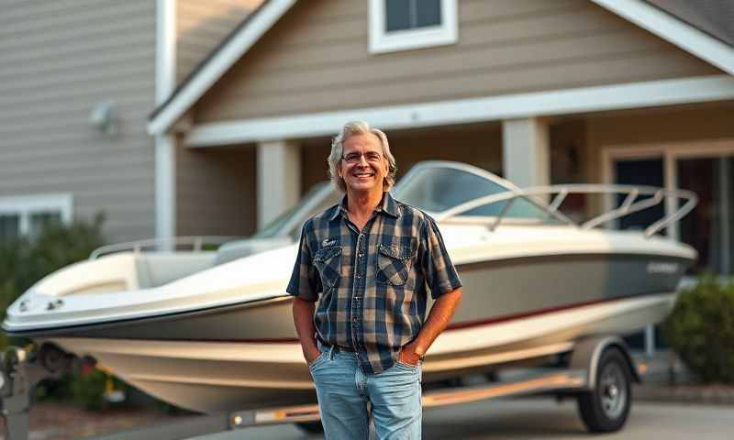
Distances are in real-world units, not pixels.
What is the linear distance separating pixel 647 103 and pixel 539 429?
3118mm

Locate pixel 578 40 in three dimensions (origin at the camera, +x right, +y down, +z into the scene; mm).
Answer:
(1982, -1681, 9406)

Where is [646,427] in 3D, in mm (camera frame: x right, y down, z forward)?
(2240, 1666, 8047)

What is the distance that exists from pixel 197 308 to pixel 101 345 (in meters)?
0.62

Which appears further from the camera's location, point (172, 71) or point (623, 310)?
point (172, 71)

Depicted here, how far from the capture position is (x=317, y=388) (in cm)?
379

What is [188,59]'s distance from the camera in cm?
1174

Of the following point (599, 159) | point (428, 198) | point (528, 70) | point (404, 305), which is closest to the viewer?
point (404, 305)

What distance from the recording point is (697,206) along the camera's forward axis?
11.2m

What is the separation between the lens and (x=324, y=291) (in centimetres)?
380

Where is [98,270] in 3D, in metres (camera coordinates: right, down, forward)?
(-1.83, 0.35, 6.83)

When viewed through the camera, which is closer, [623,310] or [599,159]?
[623,310]

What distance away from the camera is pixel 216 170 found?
39.3ft

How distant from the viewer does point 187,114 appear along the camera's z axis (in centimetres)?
1127

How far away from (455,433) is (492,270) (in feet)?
6.43

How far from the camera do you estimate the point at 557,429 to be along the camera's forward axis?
8117 mm

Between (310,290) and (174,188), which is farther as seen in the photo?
(174,188)

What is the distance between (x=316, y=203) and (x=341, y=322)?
392 cm

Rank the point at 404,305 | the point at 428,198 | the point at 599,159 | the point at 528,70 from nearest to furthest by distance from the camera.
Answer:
the point at 404,305, the point at 428,198, the point at 528,70, the point at 599,159

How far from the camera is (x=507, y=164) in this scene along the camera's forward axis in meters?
9.64

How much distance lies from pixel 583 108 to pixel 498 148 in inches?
106

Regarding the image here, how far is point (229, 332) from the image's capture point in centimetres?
564

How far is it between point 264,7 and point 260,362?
5719 mm
